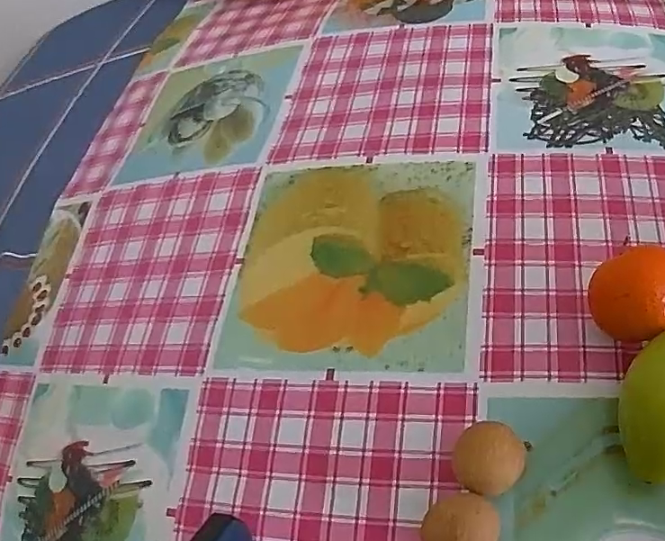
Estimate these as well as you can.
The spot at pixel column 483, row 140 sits twenty-seven centimetres from the camera.
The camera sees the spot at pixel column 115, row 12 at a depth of fifty-six centimetres.
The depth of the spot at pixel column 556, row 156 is twenty-five centimetres.
